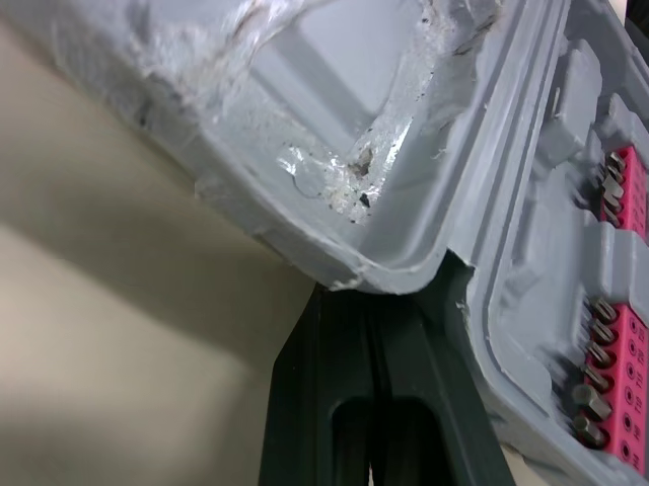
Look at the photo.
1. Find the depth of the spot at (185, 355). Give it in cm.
The distance from the camera to the spot at (185, 355) is 8.1 centimetres.
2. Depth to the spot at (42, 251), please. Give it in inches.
Relative to the camera, the spot at (42, 251) sits at a depth of 3.0 inches.
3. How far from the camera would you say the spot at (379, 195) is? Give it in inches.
Measured from the camera, the spot at (379, 195) is 3.5 inches away.
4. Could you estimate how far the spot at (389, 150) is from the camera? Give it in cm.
The range from the camera to the spot at (389, 150) is 9.5 centimetres.
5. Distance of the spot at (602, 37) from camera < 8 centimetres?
No.
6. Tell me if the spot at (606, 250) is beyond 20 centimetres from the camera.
No.
